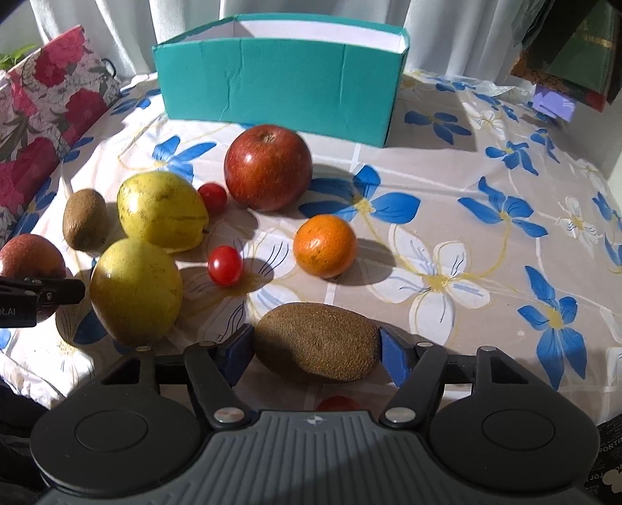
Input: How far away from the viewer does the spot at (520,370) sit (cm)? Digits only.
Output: 6.7
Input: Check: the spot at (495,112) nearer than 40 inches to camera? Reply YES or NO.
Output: YES
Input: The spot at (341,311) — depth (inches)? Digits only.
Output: 5.4
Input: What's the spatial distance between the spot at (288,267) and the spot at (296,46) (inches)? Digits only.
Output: 8.1
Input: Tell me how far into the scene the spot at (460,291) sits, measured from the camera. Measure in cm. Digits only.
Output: 19.8
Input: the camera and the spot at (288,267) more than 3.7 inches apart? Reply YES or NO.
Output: YES
